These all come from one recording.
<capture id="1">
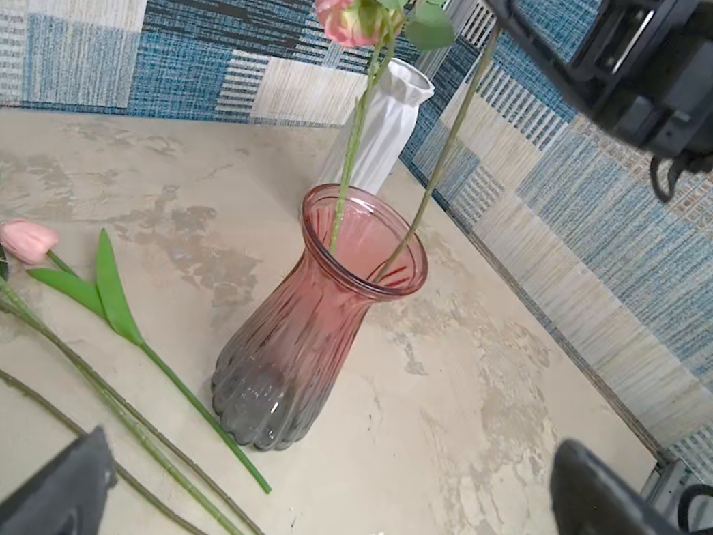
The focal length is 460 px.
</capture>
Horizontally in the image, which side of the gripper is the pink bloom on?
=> left
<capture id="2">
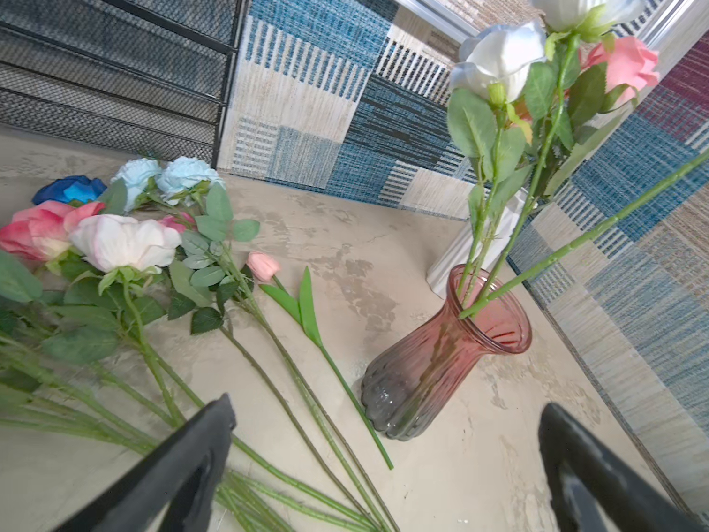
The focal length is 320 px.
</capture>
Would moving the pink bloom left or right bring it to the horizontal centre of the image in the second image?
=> left
